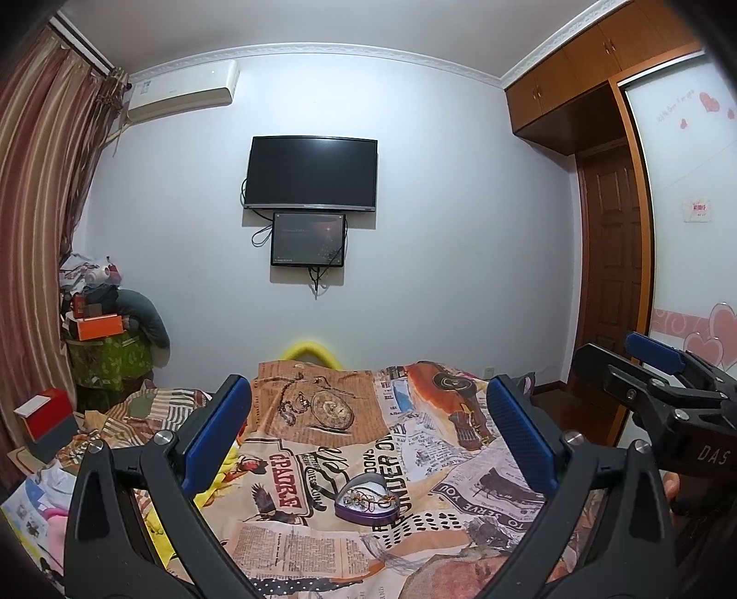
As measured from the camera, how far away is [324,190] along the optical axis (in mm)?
1449

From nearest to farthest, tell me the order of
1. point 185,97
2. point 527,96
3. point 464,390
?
1. point 464,390
2. point 185,97
3. point 527,96

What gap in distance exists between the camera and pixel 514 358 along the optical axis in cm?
186.2

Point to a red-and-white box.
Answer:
[43,412]

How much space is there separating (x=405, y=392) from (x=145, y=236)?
1732 mm

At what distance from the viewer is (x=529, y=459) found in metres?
0.066

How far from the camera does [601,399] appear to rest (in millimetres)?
1463

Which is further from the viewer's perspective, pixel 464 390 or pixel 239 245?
pixel 239 245

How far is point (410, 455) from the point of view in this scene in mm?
514

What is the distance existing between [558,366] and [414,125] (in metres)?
2.201

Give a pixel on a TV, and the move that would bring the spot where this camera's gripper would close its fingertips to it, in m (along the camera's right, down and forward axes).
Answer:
[312, 174], offset (-0.311, -0.704, 1.297)

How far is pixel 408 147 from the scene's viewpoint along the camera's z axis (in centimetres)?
157.9

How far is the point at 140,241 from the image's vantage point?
1.333 meters

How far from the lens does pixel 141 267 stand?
4.427 ft

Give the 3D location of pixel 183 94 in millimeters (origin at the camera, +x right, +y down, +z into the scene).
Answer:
(-1171, -1279, 1144)

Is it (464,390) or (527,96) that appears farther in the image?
(527,96)

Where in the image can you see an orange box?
(99, 327)

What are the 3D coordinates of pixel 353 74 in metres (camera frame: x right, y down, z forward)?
(-0.106, -1.485, 1.462)

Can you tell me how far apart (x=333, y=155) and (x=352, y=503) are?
1.561 m

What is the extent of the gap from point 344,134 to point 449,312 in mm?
1277

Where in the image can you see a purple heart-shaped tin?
(366, 501)

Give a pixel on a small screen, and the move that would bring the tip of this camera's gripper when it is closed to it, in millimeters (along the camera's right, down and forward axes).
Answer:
[307, 240], offset (-323, -332, 1329)

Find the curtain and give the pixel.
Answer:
(37, 220)
